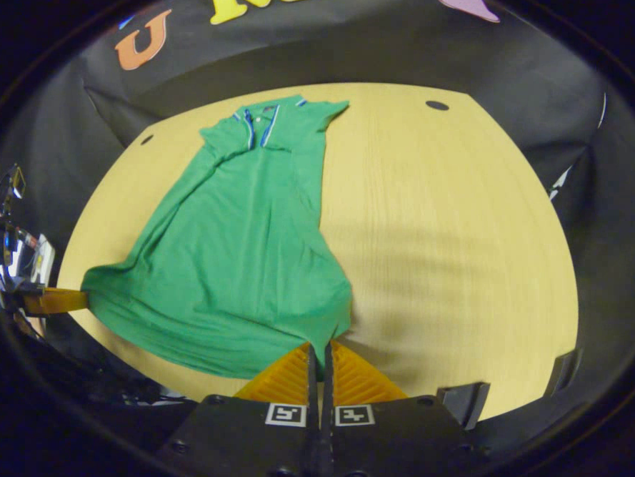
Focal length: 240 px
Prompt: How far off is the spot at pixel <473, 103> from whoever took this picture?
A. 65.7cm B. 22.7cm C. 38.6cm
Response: C.

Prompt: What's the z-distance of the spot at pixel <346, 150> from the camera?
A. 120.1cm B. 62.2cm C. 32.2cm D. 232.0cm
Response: C.

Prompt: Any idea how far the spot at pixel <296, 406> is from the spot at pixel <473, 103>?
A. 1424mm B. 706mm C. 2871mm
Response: B.

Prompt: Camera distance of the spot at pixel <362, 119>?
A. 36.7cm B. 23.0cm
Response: A.

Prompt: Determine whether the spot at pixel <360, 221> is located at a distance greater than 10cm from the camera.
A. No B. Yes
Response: B.

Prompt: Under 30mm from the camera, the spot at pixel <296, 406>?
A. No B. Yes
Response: A.

